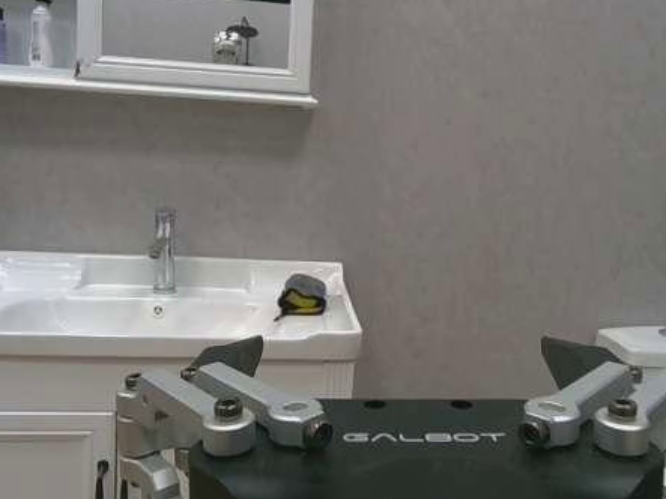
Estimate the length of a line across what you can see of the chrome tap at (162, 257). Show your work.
Physical size ~ 19.1 cm
Edges: (162, 208), (162, 292)
Size in the image = 292 - 208 = 84 px
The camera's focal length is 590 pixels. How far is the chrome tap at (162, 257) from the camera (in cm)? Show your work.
Depth = focal length * physical size / size in the image = 590 * 19.1 / 84 = 134.2 cm
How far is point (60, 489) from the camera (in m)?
0.954
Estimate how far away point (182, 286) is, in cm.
135.2
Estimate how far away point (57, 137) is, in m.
1.316
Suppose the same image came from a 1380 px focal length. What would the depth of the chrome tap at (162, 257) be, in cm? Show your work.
Depth = focal length * physical size / size in the image = 1380 * 19.1 / 84 = 313.8 cm
